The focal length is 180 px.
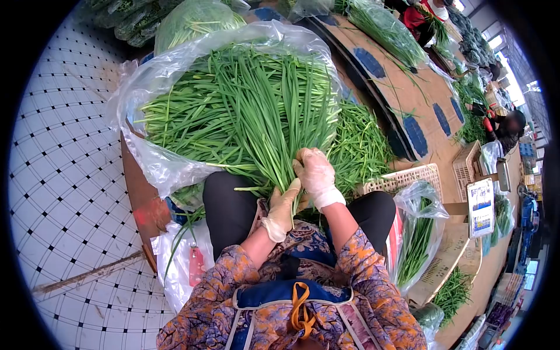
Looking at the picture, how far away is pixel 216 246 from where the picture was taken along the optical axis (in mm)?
411

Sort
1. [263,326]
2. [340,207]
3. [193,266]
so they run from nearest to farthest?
[263,326] < [340,207] < [193,266]

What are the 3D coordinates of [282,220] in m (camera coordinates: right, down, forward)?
(0.000, 0.072, 0.368)

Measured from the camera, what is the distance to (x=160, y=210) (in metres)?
0.739

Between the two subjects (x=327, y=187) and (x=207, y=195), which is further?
(x=207, y=195)

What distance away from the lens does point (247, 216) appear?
406 millimetres

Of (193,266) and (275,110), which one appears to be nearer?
(275,110)

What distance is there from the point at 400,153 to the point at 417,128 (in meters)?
0.183

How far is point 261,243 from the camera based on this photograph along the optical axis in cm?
35.0

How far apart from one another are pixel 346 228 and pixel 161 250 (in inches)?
25.28

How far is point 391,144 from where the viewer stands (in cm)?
85.7

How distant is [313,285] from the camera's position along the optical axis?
0.274 meters

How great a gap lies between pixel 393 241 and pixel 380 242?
8.43 inches

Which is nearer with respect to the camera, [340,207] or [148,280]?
[340,207]

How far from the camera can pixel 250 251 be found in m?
0.344

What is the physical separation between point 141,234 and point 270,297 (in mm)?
874

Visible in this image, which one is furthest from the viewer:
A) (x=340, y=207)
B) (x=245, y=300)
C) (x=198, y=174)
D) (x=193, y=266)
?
(x=193, y=266)

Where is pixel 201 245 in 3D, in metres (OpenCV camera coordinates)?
(-0.264, 0.194, 0.520)

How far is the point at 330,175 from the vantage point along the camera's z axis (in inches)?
14.35

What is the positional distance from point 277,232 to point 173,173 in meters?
0.248

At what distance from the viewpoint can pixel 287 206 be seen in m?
0.368

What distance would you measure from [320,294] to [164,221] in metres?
0.834

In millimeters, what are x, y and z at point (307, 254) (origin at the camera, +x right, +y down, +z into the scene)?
(62, 173, 424)
